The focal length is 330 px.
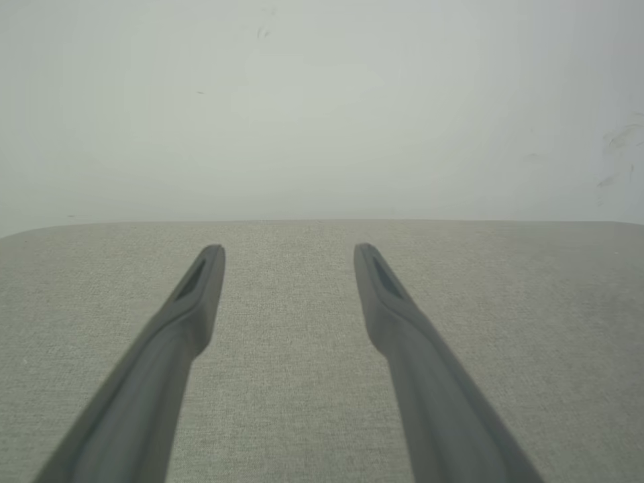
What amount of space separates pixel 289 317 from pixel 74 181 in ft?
1.772

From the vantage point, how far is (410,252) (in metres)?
0.415

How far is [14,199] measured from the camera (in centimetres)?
57.4

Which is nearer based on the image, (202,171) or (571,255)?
(571,255)

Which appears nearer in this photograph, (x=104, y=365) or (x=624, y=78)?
(x=104, y=365)

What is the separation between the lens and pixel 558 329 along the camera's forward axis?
31.1cm

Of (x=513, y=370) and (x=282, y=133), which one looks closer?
(x=513, y=370)

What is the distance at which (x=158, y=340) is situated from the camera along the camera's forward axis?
2.65 inches

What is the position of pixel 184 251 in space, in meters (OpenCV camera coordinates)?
(-0.166, 0.012, 0.386)

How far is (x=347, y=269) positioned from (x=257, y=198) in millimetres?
331

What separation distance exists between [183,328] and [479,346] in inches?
10.93

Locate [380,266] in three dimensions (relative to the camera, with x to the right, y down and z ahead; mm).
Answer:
(16, 7, 94)

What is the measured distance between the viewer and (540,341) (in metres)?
0.296

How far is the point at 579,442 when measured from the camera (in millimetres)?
228

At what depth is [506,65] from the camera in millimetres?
577

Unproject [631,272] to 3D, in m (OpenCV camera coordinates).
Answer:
(0.374, 0.037, 0.410)

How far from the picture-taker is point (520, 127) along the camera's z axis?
64.0 cm

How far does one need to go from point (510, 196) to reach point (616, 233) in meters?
0.226

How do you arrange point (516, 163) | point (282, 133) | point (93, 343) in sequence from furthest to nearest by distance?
point (516, 163), point (282, 133), point (93, 343)

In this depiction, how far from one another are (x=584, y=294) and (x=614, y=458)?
18.4cm

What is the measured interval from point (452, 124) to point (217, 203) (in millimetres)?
467

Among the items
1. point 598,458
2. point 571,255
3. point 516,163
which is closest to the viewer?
point 598,458

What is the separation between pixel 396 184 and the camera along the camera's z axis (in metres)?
0.664
